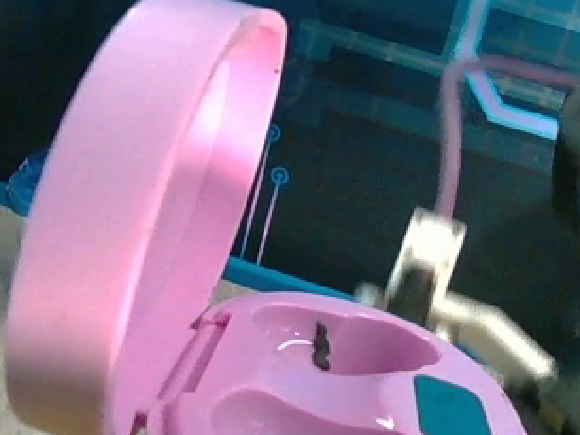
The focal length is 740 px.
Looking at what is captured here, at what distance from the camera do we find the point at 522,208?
677mm

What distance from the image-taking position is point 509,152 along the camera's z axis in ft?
2.19

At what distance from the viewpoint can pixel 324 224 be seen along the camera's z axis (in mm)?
731

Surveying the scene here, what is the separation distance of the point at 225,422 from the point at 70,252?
0.070 ft

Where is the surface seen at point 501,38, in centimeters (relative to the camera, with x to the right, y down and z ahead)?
(18.9, -15.9, 64.5)

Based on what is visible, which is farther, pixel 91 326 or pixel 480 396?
pixel 480 396

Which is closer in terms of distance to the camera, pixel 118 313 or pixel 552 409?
pixel 118 313

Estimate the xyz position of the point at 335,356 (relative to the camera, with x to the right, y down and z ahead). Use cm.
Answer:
(0.6, 1.8, 9.3)

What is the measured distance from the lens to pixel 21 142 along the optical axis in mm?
794

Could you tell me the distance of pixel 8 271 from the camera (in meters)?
0.61

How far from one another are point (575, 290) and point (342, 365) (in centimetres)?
64.8

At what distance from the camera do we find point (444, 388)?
3.13 inches

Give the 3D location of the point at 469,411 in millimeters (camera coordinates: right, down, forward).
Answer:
(19, 20, 76)

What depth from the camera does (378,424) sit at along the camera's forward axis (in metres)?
0.07

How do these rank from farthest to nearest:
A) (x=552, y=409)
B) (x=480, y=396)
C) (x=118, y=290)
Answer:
(x=552, y=409)
(x=480, y=396)
(x=118, y=290)

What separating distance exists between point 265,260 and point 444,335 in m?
0.51

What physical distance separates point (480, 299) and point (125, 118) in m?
0.69

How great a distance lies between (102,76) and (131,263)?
0.63 inches

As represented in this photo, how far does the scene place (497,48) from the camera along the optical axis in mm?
648

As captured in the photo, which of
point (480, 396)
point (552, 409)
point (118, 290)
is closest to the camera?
point (118, 290)

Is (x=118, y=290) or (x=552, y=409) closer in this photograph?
(x=118, y=290)

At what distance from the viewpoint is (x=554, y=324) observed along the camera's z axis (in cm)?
69.6

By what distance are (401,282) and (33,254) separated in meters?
0.21
